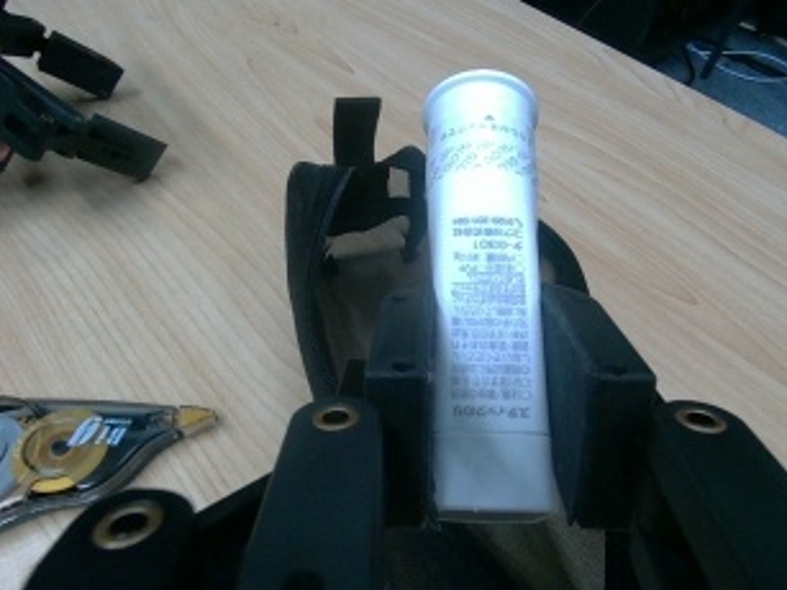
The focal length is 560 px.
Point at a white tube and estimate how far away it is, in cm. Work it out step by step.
Location: (483, 309)
Edges: (436, 298), (539, 293)
Size in the image = √((539 − 436)² + (298 − 293)²) = 103 px
Real size ≈ 2.0 cm
Depth = focal length × real size ÷ size in the image = 560 × 2.0 ÷ 103 = 10.9 cm
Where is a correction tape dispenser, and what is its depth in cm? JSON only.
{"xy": [26, 455], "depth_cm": 19.1}
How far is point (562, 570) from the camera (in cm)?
19.3
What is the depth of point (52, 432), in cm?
19.7
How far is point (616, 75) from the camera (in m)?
0.42
